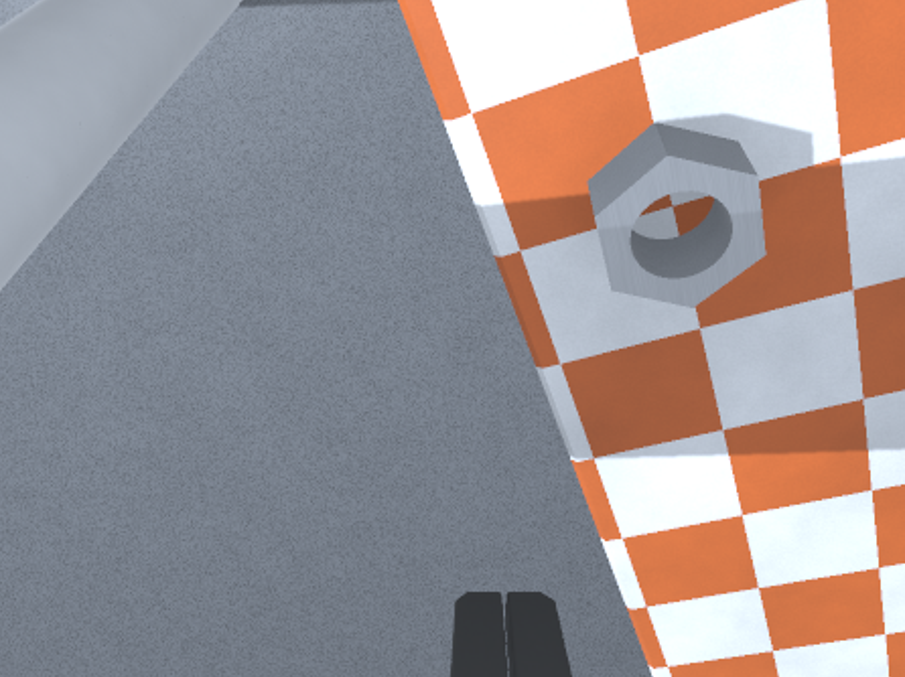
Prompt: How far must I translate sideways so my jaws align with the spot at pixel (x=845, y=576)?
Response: From here, 14.4cm to the right.

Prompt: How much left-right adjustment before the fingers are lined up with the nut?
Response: Maybe 5.9cm to the right.

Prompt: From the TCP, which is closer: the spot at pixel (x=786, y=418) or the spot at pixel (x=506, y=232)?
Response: The spot at pixel (x=506, y=232).

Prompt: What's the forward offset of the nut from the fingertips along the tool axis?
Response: The nut: 12.2cm.

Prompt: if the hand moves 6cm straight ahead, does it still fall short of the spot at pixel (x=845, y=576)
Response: yep

